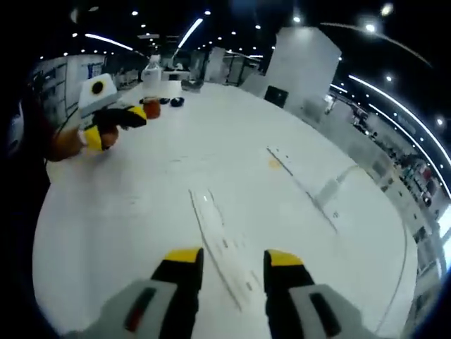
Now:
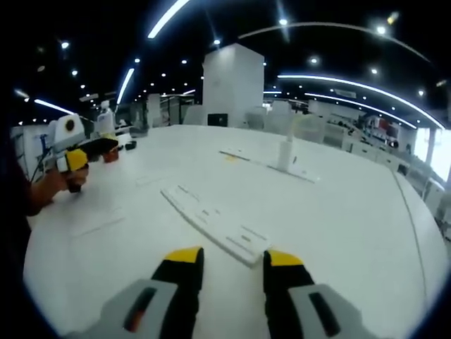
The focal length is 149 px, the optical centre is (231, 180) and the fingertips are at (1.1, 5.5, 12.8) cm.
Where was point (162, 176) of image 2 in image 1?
[197, 163]
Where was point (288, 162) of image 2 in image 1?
[328, 200]
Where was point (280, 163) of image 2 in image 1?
[319, 196]
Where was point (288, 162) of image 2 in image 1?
[328, 200]
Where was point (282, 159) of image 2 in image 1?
[323, 194]
